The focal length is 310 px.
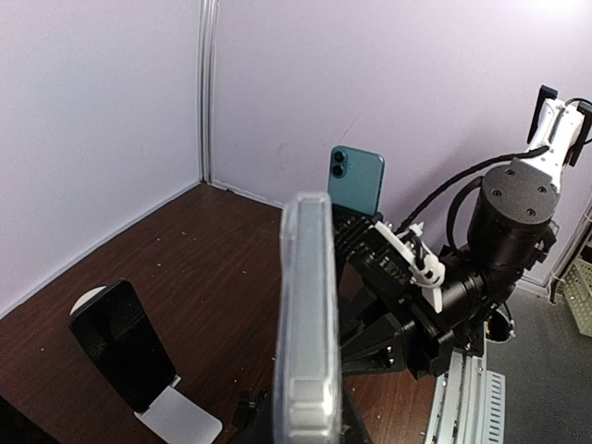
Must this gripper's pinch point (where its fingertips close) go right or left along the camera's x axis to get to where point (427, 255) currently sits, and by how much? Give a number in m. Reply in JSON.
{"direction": "right", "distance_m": 0.074}

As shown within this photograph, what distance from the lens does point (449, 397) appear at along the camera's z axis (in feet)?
1.294

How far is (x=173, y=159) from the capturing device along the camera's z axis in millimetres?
775

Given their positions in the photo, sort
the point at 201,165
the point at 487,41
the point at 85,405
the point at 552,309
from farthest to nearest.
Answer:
the point at 201,165, the point at 552,309, the point at 487,41, the point at 85,405

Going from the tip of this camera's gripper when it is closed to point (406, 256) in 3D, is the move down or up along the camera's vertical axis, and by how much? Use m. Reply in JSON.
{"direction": "up", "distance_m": 0.038}

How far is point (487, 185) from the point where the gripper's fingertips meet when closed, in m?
0.179

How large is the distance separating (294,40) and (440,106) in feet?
1.192

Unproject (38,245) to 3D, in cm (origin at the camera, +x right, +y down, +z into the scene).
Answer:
(-52.3, 2.7, 45.9)

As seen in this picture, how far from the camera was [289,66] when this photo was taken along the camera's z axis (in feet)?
2.192

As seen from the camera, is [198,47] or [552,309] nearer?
[552,309]

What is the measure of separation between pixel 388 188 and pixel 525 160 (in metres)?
0.443

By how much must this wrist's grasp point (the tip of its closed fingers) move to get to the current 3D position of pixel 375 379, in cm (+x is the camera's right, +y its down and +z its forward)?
(10.4, 16.7, 32.6)

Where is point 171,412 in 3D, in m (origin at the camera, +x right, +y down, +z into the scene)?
(-0.171, 0.233, 0.332)

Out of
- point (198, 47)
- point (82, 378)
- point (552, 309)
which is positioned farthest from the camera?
point (198, 47)

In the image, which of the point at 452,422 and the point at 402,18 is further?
the point at 402,18

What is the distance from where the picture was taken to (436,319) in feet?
0.652

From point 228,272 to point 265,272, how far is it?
71 mm

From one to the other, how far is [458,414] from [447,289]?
0.976 feet

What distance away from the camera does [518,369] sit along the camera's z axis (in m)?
0.428

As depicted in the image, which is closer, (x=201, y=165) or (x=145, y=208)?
(x=145, y=208)

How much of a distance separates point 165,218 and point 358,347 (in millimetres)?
624

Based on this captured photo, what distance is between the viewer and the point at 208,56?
722mm

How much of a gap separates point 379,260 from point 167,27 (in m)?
0.747

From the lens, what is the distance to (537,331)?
503mm

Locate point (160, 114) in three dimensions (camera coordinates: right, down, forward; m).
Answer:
(-0.354, -0.289, 0.675)

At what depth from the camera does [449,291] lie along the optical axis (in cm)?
21.8

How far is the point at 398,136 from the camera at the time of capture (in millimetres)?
647
